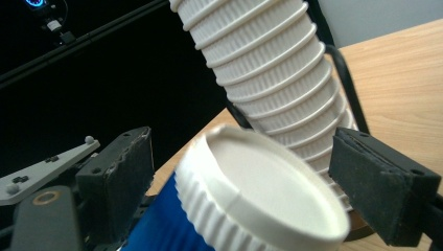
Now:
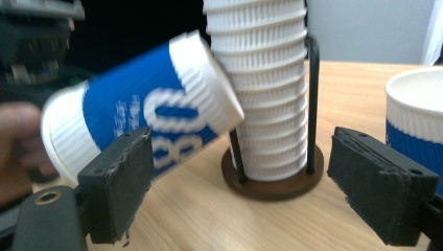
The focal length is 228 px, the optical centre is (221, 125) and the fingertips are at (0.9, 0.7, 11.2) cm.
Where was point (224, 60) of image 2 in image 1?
[243, 106]
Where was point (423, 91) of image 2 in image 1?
out of view
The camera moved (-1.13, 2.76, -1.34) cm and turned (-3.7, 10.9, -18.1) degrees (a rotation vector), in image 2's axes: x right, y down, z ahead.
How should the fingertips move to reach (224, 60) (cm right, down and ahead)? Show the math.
Match in image 1: (243, 106)
Lens distortion: small
Corrected for the turn = (243, 106) rotated by (3.7, -10.9, 18.1) degrees = (207, 92)
Parallax in y = 92 - 60 = 32 px
Pixels from centre = 92 - 125 = -33 px
Depth = (focal length * move down - pixels from centre * move ahead) / parallax = (228 * 2.76 - (-33) * (-1.34)) / 32 = (629.28 - 44.22) / 32 = 585.06 / 32 = 18.3 cm
Right of the camera = (x - centre x) * depth / focal length = (224 - 221) * 18.3 / 228 = 0.2 cm
Down from the camera = (y - centre y) * depth / focal length = (60 - 125) * 18.3 / 228 = -5.2 cm
From the fingertips = (right, down, depth) - fingertips = (0.2, -5.2, 18.3) - (0.9, 0.7, 11.2) = (-0.7, -5.9, 7.1) cm
Between the fingers? no
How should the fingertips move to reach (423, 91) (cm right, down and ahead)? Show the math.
Match in image 1: out of view, so can't triangulate
Depth by eye: about 17.6 cm
Right of the camera: about 15.8 cm
Down from the camera: about -2.6 cm
From the fingertips = (right, down, depth) - fingertips = (15.8, -2.6, 17.6) - (0.9, 0.7, 11.2) = (14.9, -3.3, 6.4) cm
Between the fingers? no
